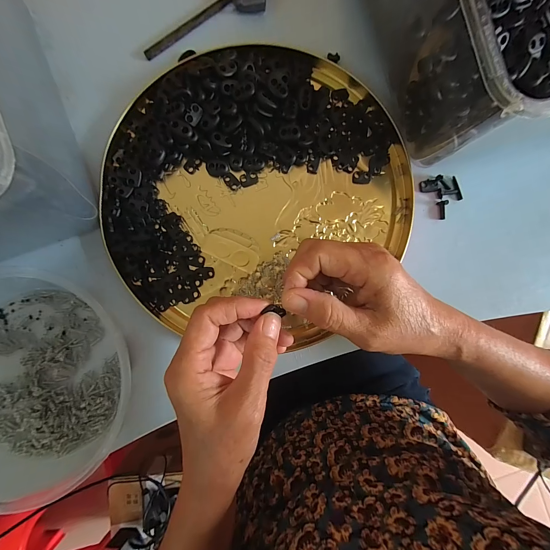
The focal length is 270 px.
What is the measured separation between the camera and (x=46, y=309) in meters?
0.264

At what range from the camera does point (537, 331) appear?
20.56 inches

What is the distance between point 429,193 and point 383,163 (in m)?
0.057

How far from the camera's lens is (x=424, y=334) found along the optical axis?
0.610 ft

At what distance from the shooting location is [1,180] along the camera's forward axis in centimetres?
13.2

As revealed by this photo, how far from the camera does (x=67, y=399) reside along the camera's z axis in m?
0.255

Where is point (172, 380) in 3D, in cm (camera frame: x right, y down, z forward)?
(-6.4, 6.5, 16.9)

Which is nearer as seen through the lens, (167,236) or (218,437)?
(218,437)

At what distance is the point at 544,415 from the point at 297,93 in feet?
1.166

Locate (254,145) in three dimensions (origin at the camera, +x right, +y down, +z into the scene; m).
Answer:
(-0.020, -0.126, 0.265)

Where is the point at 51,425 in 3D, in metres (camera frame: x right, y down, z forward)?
(-0.203, 0.136, 0.247)

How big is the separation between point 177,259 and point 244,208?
8.4 cm

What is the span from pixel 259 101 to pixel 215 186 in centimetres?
8.7

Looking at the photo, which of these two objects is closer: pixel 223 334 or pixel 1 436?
pixel 223 334

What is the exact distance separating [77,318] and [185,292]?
0.347ft

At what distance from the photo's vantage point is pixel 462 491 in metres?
0.247

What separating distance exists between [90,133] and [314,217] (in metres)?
0.242

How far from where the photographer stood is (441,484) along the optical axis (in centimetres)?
25.4

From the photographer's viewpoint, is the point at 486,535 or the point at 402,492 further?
the point at 402,492

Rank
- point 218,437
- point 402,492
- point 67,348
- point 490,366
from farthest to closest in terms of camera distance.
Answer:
point 67,348 → point 402,492 → point 490,366 → point 218,437

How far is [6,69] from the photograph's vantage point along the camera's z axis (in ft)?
0.607

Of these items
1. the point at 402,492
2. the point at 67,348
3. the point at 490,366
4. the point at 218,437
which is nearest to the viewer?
the point at 218,437

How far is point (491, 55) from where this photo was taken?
0.456 ft
